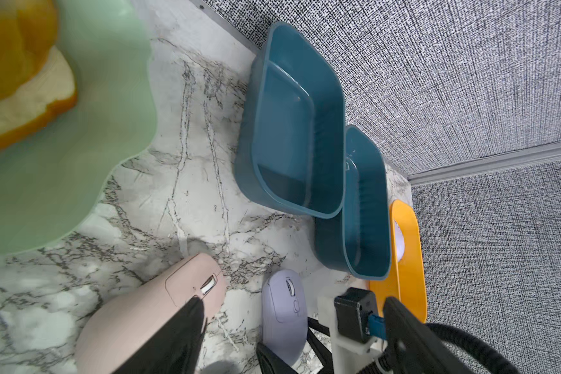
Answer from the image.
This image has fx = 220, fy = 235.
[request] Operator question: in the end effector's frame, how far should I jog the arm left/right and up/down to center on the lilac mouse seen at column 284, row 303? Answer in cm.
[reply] left 0.6 cm, down 13.9 cm
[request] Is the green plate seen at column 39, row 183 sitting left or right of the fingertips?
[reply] left
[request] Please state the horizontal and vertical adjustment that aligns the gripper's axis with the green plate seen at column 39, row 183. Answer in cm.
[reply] left 16.5 cm, up 2.5 cm
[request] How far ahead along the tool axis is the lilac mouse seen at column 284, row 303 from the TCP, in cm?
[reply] roughly 10.2 cm
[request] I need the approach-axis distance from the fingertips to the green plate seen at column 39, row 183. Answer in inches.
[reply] roughly 2.6 in
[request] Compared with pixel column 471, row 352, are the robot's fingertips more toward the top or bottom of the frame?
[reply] top
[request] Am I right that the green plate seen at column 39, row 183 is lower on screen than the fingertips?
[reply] no
